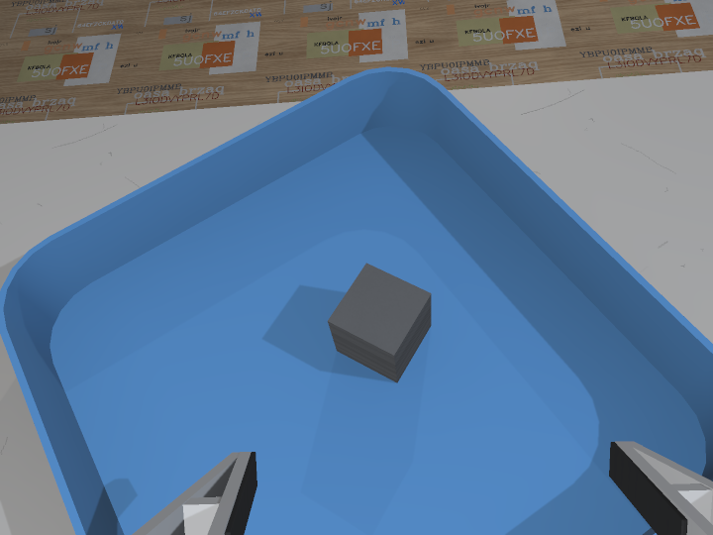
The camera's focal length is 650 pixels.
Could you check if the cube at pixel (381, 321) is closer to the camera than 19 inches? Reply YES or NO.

YES

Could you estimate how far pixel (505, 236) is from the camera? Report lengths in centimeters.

Around 29.5 centimeters

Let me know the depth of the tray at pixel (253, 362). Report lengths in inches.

Around 10.9 inches

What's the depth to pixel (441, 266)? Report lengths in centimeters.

Around 29.0 centimeters

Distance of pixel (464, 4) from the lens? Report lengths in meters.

Around 1.296 meters

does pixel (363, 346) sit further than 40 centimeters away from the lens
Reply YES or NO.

NO

